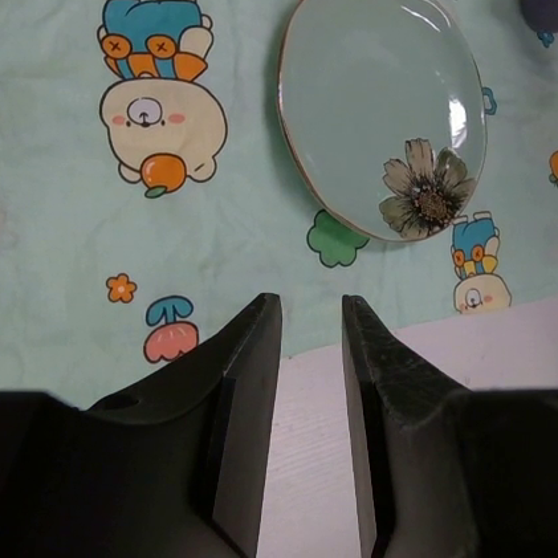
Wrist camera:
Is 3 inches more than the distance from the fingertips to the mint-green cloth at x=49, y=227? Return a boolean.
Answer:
false
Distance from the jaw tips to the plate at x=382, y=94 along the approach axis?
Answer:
25.2 centimetres
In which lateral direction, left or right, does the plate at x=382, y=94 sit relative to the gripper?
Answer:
right
